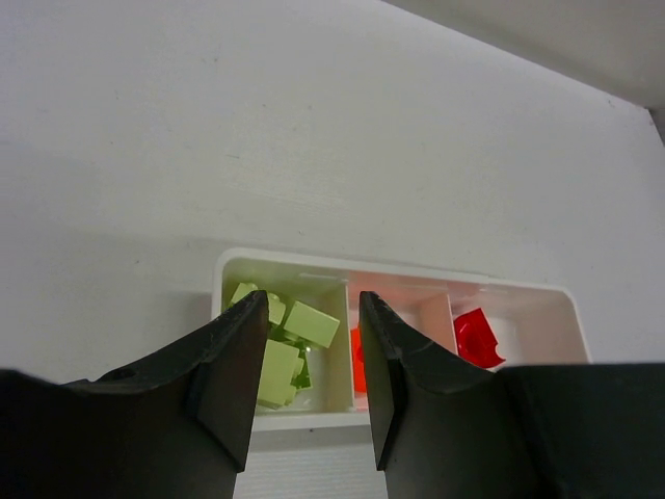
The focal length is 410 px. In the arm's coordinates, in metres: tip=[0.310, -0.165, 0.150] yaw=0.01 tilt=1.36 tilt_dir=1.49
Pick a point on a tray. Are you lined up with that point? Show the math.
Tray: pixel (416, 276)
Spot straight below the gripper: (242, 369)
Offset right in the picture ≈ 0.102 m
Offset up in the picture ≈ 0.058 m
Picture right, in the arm's axes = (cos(yaw), sin(yaw)) = (cos(0.01), sin(0.01)) = (1.000, 0.010)
Picture up, in the arm's axes = (-sin(yaw), cos(yaw)) = (-0.010, 1.000)
Move = offset right · picture right + offset up · picture up = 0.102 · (1.000, 0.010) + 0.058 · (-0.010, 1.000) = (0.101, 0.059) m
Goal = tip + move = (0.310, -0.165) + (0.101, 0.059) = (0.411, -0.106) m
Distance to move = √(0.101² + 0.059²) = 0.117 m
Lined up (within 0.02 m)? 0.117 ≥ 0.02, so no
